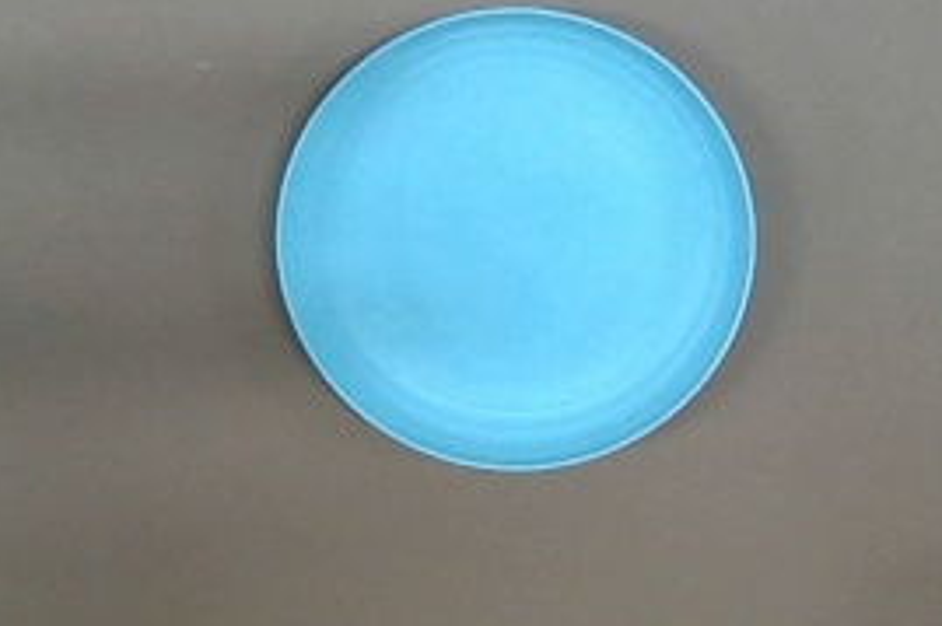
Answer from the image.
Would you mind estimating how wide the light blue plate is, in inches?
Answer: 8.1 in
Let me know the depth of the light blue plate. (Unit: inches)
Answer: 23.0 in
